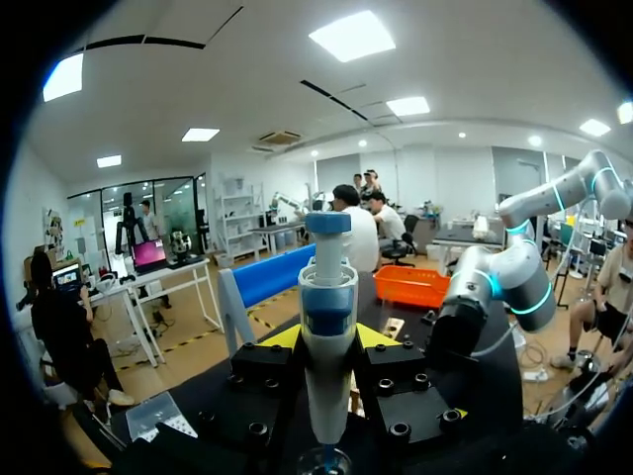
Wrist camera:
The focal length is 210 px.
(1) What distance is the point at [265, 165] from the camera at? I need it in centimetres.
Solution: 520 cm
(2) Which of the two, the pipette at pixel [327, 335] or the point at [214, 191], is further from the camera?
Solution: the point at [214, 191]
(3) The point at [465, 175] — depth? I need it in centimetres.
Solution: 404 cm
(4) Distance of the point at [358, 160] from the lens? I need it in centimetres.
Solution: 554 cm
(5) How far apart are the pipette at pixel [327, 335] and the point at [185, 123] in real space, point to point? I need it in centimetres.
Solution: 368 cm
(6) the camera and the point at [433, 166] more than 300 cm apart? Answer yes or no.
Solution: yes
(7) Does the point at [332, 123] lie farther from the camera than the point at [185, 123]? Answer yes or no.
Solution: yes
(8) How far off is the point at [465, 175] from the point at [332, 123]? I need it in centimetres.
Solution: 333 cm
